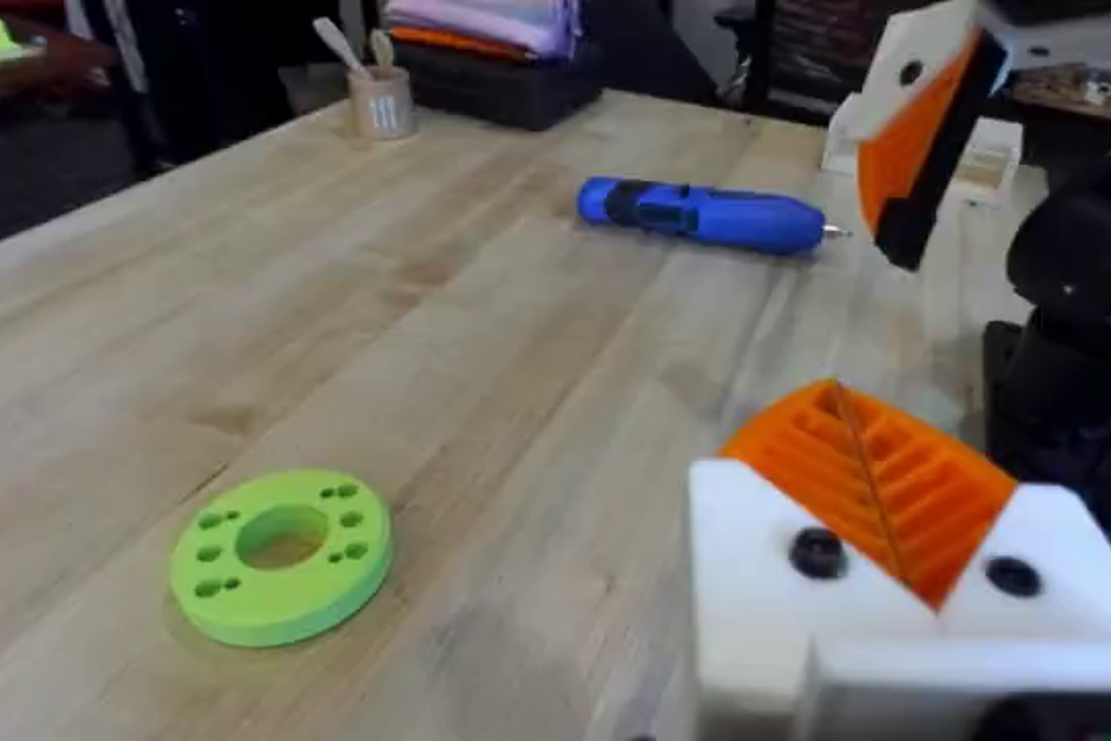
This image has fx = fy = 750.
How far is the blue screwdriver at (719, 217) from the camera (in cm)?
64.4
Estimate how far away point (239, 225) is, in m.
0.59
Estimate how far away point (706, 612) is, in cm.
9.9
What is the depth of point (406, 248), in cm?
58.3
